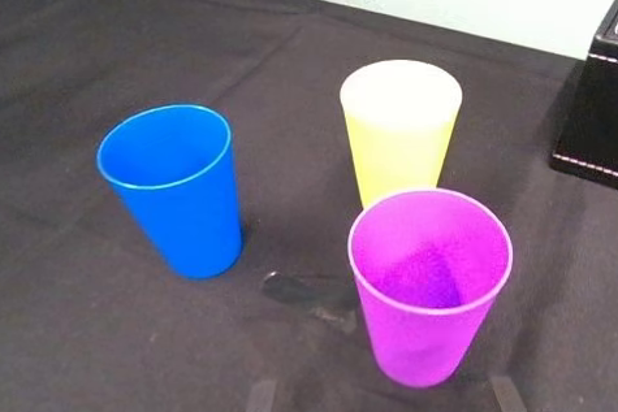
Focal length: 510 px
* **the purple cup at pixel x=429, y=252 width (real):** 2.3 inches.
